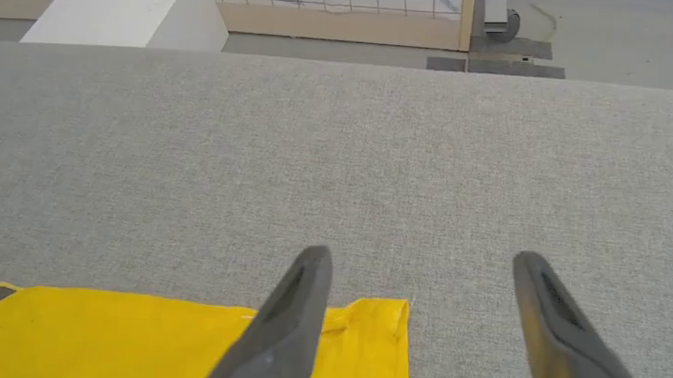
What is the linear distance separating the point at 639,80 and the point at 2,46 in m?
0.905

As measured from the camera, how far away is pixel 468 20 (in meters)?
0.825

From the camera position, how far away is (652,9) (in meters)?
0.888

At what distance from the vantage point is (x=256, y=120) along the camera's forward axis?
0.333 meters

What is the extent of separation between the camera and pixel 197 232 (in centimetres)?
27.6

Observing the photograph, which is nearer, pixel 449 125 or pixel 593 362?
pixel 593 362

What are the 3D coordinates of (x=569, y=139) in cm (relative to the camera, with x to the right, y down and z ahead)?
(15.4, -3.4, 29.2)

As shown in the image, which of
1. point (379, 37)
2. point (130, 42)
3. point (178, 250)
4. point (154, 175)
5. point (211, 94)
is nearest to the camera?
point (178, 250)

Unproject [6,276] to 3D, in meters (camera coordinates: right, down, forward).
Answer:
(-0.181, 0.049, 0.276)

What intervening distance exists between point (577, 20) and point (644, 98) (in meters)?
0.694

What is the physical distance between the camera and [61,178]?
1.034ft

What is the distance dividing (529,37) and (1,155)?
0.846m

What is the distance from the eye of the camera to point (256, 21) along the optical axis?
0.951 metres

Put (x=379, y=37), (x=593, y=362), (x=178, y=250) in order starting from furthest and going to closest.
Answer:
(x=379, y=37) > (x=178, y=250) > (x=593, y=362)

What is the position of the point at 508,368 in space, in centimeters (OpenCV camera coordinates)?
(8.1, 8.5, 20.7)

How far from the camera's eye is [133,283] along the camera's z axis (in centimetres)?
26.1

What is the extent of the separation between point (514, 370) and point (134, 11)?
2.697 ft

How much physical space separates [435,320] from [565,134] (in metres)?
0.161

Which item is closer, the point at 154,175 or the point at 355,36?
the point at 154,175

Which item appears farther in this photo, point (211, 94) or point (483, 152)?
point (211, 94)

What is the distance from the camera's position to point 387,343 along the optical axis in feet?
0.698

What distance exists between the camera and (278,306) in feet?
0.298

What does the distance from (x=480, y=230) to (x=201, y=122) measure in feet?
0.664
